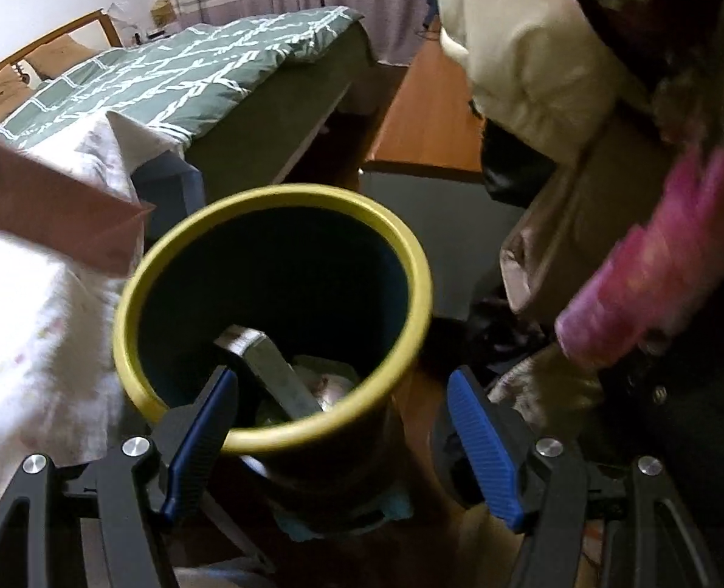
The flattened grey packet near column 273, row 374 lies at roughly 33.6 cm from the camera.
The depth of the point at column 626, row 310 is 14.0 cm.
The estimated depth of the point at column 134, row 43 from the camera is 226.8 cm.
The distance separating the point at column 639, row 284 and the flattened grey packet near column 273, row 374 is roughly 29.9 cm.
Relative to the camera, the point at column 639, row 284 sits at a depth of 12.8 cm.
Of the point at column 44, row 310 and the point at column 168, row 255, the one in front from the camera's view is the point at column 44, row 310.
